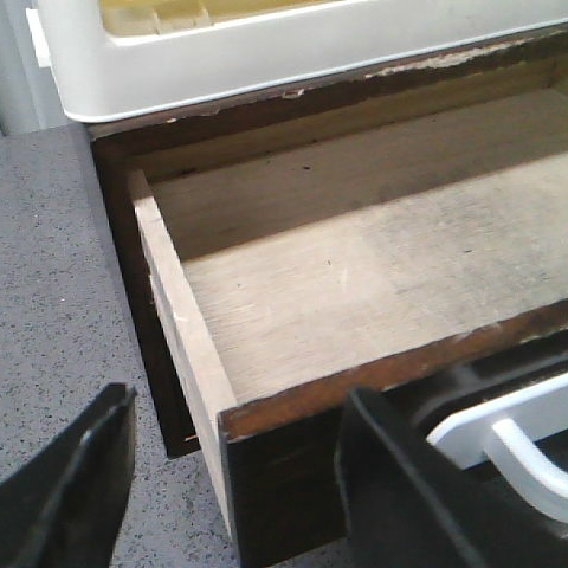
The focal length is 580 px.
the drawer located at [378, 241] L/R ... right
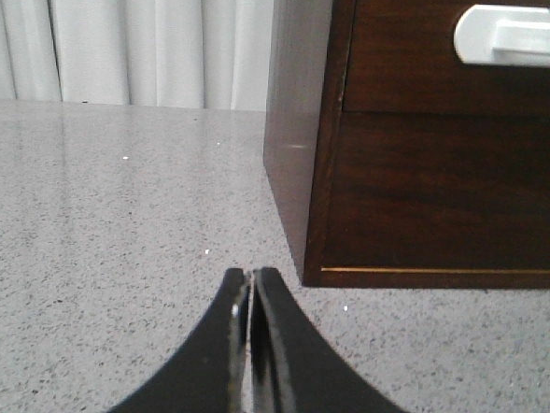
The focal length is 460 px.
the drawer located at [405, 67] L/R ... right
